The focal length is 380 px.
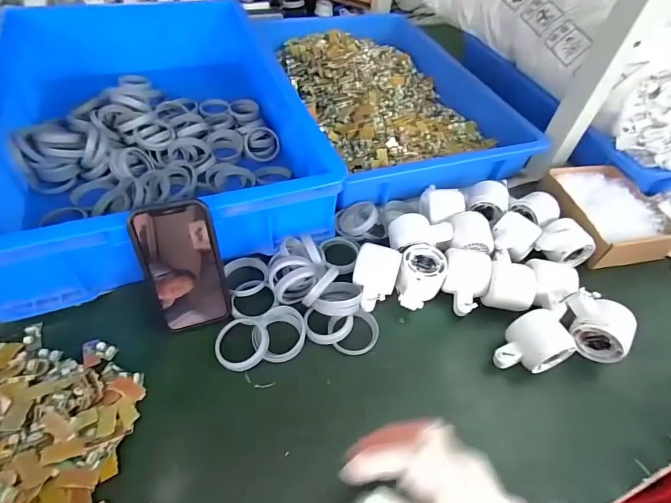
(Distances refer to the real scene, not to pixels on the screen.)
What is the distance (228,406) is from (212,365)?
4.9 centimetres

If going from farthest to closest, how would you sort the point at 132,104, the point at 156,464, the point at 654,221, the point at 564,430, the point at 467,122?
the point at 467,122, the point at 132,104, the point at 654,221, the point at 564,430, the point at 156,464

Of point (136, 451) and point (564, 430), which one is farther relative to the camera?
point (564, 430)

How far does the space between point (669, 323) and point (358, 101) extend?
60.4 cm

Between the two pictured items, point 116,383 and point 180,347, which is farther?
point 180,347

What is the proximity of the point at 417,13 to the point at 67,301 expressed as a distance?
1295mm

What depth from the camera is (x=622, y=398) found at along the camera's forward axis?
0.433 metres

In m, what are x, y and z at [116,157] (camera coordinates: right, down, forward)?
(-0.327, -0.141, 0.583)

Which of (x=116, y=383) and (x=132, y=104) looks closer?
(x=116, y=383)

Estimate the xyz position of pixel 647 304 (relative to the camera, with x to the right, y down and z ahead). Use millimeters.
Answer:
(447, 76, 544)

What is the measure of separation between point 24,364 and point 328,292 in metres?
0.329

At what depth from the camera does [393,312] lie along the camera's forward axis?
0.480 m

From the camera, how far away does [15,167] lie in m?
0.559

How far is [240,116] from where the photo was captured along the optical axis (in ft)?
2.394

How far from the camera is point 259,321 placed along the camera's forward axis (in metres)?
0.451

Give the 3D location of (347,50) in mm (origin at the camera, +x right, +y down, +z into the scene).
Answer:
(25, -432, 824)

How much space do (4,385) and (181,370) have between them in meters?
0.163

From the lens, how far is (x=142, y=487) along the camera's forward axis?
347 mm

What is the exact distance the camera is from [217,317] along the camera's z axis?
458mm

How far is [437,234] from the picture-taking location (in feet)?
1.682

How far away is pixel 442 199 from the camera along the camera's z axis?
0.552 metres

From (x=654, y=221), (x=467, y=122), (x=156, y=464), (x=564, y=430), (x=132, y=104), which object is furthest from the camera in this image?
(x=467, y=122)

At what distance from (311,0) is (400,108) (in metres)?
0.693
